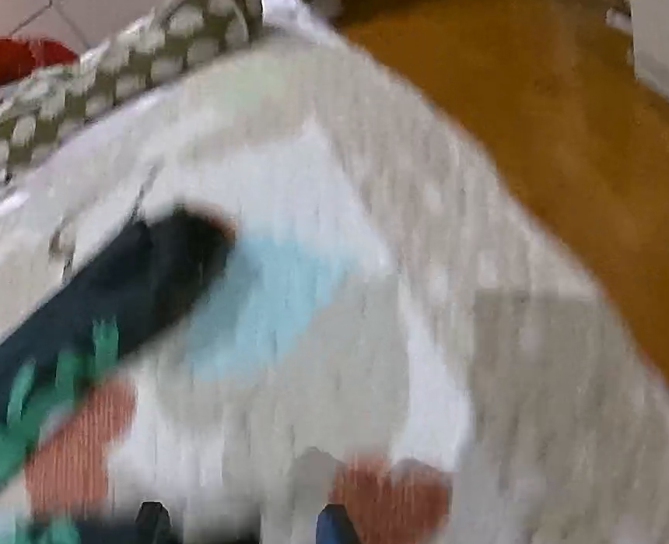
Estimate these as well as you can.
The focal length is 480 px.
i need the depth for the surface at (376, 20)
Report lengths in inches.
The camera is 80.0in from the surface at (376, 20).

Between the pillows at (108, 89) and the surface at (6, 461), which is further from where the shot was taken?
I'd go with the pillows at (108, 89).

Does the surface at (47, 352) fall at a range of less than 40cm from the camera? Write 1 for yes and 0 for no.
1

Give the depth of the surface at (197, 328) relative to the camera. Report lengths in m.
Looks like 0.235m.

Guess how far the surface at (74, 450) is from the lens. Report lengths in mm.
Estimated at 209mm.

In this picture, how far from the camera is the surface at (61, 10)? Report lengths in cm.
Close to 155.3cm.

